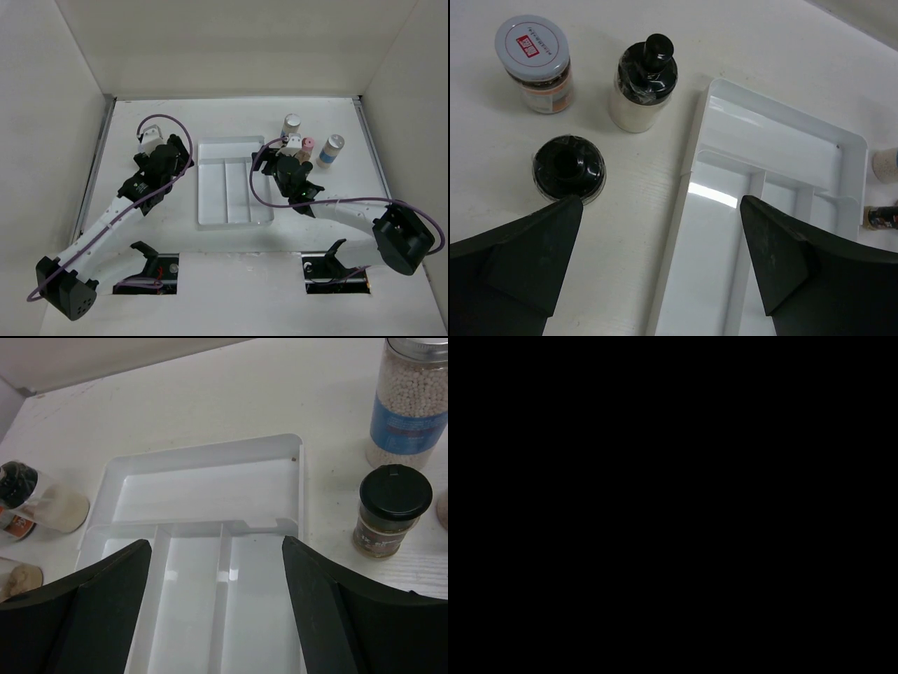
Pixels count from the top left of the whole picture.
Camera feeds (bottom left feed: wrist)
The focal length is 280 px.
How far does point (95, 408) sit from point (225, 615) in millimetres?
471

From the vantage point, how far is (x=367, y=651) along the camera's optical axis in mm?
63

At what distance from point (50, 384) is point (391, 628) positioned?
82.0 cm

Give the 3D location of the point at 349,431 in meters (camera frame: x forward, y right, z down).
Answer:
(0.322, 0.146, -0.091)

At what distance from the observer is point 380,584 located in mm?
83

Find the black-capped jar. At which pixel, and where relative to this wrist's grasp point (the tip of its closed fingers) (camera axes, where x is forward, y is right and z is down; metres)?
[392,510], offset (0.022, 0.110, -0.018)

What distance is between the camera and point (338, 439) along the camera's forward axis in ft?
1.059

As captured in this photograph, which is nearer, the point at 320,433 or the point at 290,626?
the point at 290,626

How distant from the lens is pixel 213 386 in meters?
0.439

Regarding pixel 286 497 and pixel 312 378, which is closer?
pixel 286 497

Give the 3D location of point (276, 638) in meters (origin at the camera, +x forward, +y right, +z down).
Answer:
(0.253, 0.047, 0.121)

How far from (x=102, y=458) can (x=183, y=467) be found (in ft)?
0.557

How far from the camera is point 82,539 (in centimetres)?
33.7

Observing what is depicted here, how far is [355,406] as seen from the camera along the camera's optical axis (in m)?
0.334

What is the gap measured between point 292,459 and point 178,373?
29.2 cm

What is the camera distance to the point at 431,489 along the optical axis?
0.169 metres

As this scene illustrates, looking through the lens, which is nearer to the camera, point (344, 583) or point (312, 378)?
point (344, 583)

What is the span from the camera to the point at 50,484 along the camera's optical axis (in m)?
0.360
